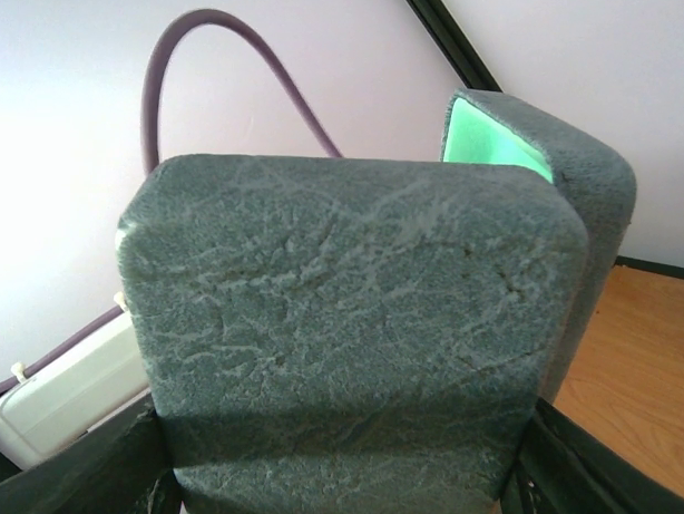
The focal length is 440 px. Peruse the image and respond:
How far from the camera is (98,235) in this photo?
1.882 feet

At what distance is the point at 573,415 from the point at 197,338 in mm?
572

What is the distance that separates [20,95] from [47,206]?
0.447 feet

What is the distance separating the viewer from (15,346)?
1.870 feet

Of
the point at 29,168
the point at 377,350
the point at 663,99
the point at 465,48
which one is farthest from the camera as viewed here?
the point at 465,48

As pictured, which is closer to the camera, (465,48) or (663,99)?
(663,99)

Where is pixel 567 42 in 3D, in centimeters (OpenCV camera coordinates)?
(25.7, -24.3, 49.2)

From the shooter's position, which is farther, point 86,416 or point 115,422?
point 86,416

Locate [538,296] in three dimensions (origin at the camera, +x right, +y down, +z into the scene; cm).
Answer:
(2.7, 0.5, 6.1)

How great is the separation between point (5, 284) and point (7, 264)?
27 millimetres

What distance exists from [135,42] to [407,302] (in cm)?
61.4

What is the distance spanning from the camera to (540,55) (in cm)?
54.0

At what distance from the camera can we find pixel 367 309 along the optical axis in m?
0.06

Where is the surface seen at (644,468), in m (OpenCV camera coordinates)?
(0.293, 0.205, 0.422)

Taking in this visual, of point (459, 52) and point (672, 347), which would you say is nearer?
point (672, 347)

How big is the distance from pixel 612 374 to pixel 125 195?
65.8cm

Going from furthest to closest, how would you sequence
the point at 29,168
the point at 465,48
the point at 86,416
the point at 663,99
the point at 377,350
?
the point at 465,48, the point at 29,168, the point at 663,99, the point at 86,416, the point at 377,350

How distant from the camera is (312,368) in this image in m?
0.07

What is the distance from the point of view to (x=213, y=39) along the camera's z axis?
57.1 centimetres

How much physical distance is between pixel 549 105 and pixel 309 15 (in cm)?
35.4

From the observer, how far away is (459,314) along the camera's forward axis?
6.2 cm

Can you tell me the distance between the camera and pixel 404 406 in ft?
0.23

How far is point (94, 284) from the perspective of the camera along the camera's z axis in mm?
583
